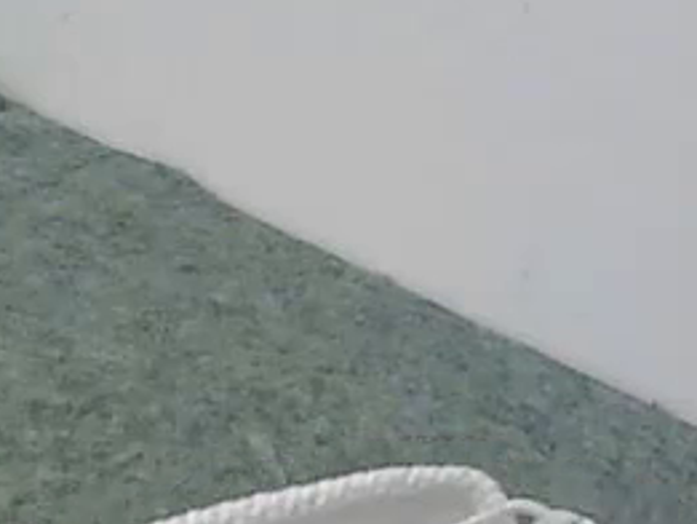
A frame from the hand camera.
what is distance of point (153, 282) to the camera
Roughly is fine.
The camera depth at point (153, 282) is 45 centimeters.
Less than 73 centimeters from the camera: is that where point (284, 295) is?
Yes.
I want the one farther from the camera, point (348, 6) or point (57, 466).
Checking point (348, 6) against point (57, 466), the farther from the camera turns out to be point (348, 6).
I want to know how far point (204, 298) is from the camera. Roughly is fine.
Point (204, 298) has a depth from the camera of 45 centimeters.
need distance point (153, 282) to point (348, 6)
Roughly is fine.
The distance from point (153, 282) to point (348, 6) is 12 centimeters.
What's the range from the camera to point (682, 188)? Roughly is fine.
Point (682, 188) is at a depth of 42 centimeters.
